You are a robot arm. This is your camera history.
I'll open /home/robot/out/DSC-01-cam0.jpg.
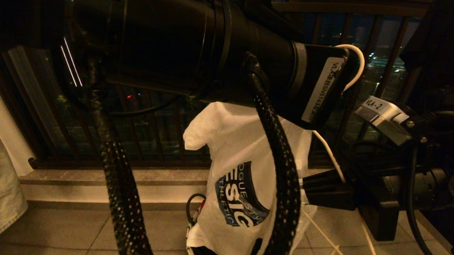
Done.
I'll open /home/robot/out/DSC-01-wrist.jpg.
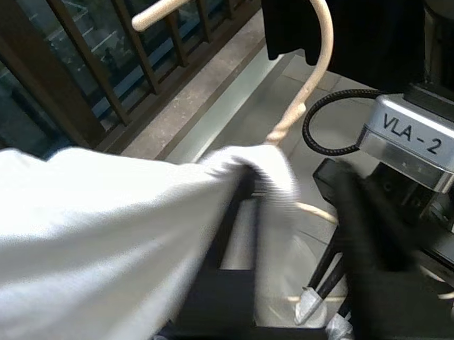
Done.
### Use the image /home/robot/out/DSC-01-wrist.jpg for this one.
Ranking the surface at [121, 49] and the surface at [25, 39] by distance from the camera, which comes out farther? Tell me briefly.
The surface at [121, 49] is further.

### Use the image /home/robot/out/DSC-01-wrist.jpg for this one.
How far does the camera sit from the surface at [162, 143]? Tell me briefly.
The camera is 1.004 metres from the surface at [162, 143].

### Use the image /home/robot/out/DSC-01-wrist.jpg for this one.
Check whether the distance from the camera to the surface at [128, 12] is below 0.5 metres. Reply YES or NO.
NO

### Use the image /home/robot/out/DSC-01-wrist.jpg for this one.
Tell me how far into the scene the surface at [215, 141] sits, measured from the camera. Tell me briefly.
The surface at [215, 141] sits about 1.267 metres away.

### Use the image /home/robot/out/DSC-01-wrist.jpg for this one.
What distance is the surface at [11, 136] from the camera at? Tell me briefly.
0.791 metres from the camera.

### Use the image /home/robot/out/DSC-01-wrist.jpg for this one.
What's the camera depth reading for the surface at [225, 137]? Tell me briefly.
About 1.305 metres from the camera.

